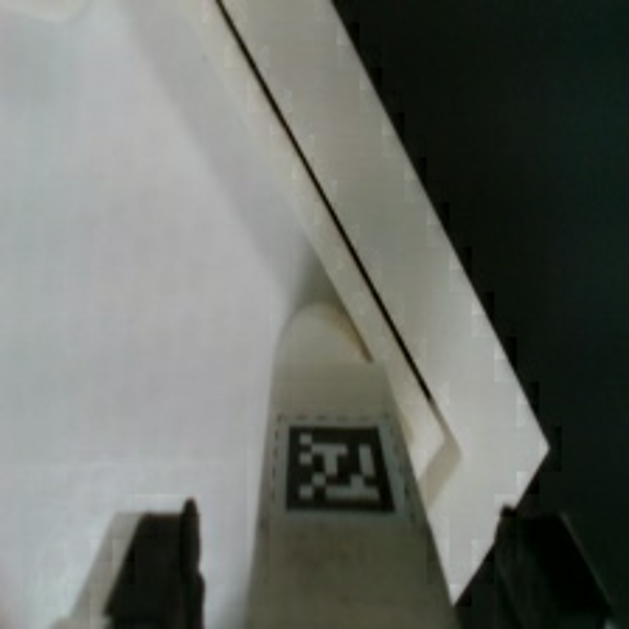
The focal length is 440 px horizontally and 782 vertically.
Please give distance of the leg at (341, 450) from the surface at (450, 32). In centimeters, please. Answer in a sentence.
The estimated distance from the surface at (450, 32) to the leg at (341, 450) is 9.0 centimetres.
Please give distance of the surface at (138, 138) from the surface at (231, 453). In centimeters, please. Answer in a sentence.
The estimated distance from the surface at (231, 453) to the surface at (138, 138) is 6.5 centimetres.
Please give distance of the surface at (265, 335) from the surface at (450, 164). In centimeters, please. Answer in a sentence.
The estimated distance from the surface at (450, 164) to the surface at (265, 335) is 6.9 centimetres.
Please give distance of the surface at (144, 307) from the surface at (433, 349). In centimeters, please. Answer in a sentence.
The estimated distance from the surface at (433, 349) to the surface at (144, 307) is 9.1 centimetres.
From the camera, how far is the surface at (433, 349) in centimeters? Answer in a sentence.
Measured from the camera, the surface at (433, 349) is 12.4 centimetres away.
How much distance separates the camera from the leg at (341, 450) in centimeters? Answer in a sentence.
In camera coordinates, the leg at (341, 450) has a depth of 9.2 centimetres.
Depth to the surface at (138, 138), please. In centimeters, please. Answer in a sentence.
The image puts the surface at (138, 138) at a depth of 13.7 centimetres.
